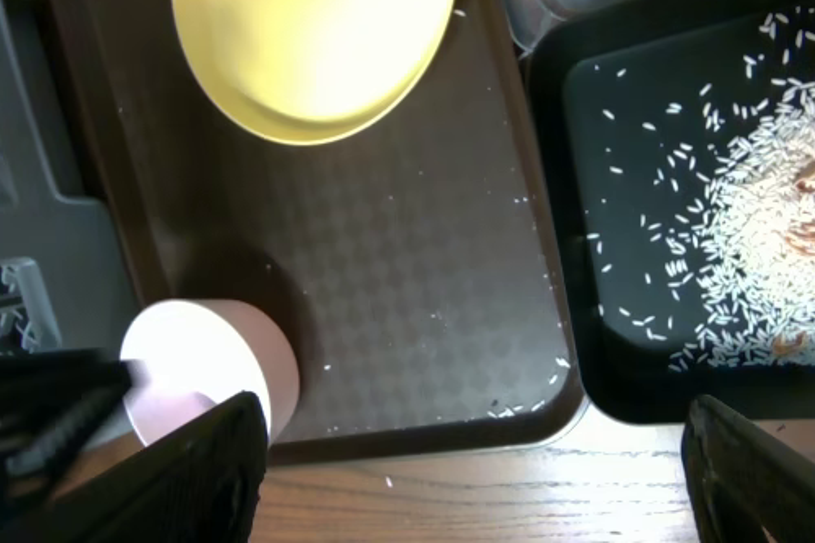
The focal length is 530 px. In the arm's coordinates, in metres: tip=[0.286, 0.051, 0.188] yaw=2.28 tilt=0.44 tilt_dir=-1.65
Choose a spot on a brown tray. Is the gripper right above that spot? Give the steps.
Brown tray: at (377, 233)
Going straight down, the gripper lands at: (587, 271)
Error right in the image: about -0.125 m
Error up in the image: about 0.015 m
Image right, in the arm's axes = (cos(yaw), sin(yaw)) = (cos(2.28), sin(2.28)) = (-0.651, 0.759)
Image up, in the arm's axes = (-sin(yaw), cos(yaw)) = (-0.759, -0.651)
Move = error right * image right + error up * image up = -0.125 * (-0.651, 0.759) + 0.015 * (-0.759, -0.651) = (0.070, -0.105) m
New position = tip + move = (0.286, 0.051) + (0.070, -0.105) = (0.356, -0.054) m
Length of the move = sqrt(0.070^2 + (-0.105)^2) = 0.126 m
Lined up (within 0.02 m)? 0.126 >= 0.02, so no
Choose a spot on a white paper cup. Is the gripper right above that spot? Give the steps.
White paper cup: at (206, 348)
Going straight down, the gripper lands at: (587, 271)
Error right in the image: about -0.239 m
Error up in the image: about -0.062 m
Image right, in the arm's axes = (cos(yaw), sin(yaw)) = (cos(2.28), sin(2.28)) = (-0.651, 0.759)
Image up, in the arm's axes = (-sin(yaw), cos(yaw)) = (-0.759, -0.651)
Move = error right * image right + error up * image up = -0.239 * (-0.651, 0.759) + (-0.062) * (-0.759, -0.651) = (0.203, -0.141) m
New position = tip + move = (0.286, 0.051) + (0.203, -0.141) = (0.489, -0.090) m
Length of the move = sqrt(0.203^2 + (-0.141)^2) = 0.247 m
Lined up (within 0.02 m)? 0.247 >= 0.02, so no
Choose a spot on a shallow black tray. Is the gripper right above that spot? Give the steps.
Shallow black tray: at (677, 36)
Going straight down, the gripper lands at: (587, 271)
Error right in the image: about 0.039 m
Error up in the image: about 0.115 m
Image right, in the arm's axes = (cos(yaw), sin(yaw)) = (cos(2.28), sin(2.28)) = (-0.651, 0.759)
Image up, in the arm's axes = (-sin(yaw), cos(yaw)) = (-0.759, -0.651)
Move = error right * image right + error up * image up = 0.039 * (-0.651, 0.759) + 0.115 * (-0.759, -0.651) = (-0.113, -0.045) m
New position = tip + move = (0.286, 0.051) + (-0.113, -0.045) = (0.173, 0.006) m
Length of the move = sqrt((-0.113)^2 + (-0.045)^2) = 0.122 m
Lined up (within 0.02 m)? 0.122 >= 0.02, so no
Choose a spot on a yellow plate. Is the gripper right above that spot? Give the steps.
Yellow plate: at (312, 30)
Going straight down, the gripper lands at: (587, 271)
Error right in the image: about -0.163 m
Error up in the image: about 0.135 m
Image right, in the arm's axes = (cos(yaw), sin(yaw)) = (cos(2.28), sin(2.28)) = (-0.651, 0.759)
Image up, in the arm's axes = (-sin(yaw), cos(yaw)) = (-0.759, -0.651)
Move = error right * image right + error up * image up = -0.163 * (-0.651, 0.759) + 0.135 * (-0.759, -0.651) = (0.004, -0.212) m
New position = tip + move = (0.286, 0.051) + (0.004, -0.212) = (0.290, -0.161) m
Length of the move = sqrt(0.004^2 + (-0.212)^2) = 0.212 m
Lined up (within 0.02 m)? 0.212 >= 0.02, so no
